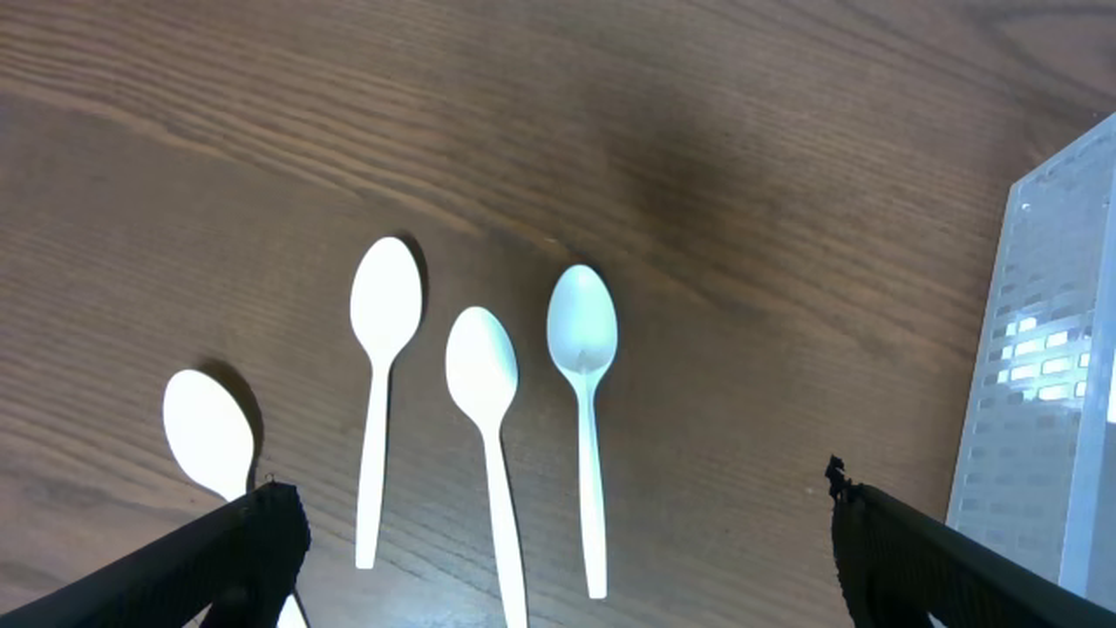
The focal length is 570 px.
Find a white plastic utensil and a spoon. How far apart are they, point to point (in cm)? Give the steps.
White plastic utensil: at (206, 428), depth ≈ 28.2 cm
Spoon: at (583, 332), depth ≈ 30.1 cm
Difference across the image ≈ 19.6 cm
Depth difference = 30.1 − 28.2 = 1.9 cm
Straight-line distance = √(difference across the image² + depth difference²) = √(19.6² + 1.9²) = 19.7 cm
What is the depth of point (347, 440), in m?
0.292
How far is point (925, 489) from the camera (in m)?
0.300
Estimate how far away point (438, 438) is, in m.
0.294
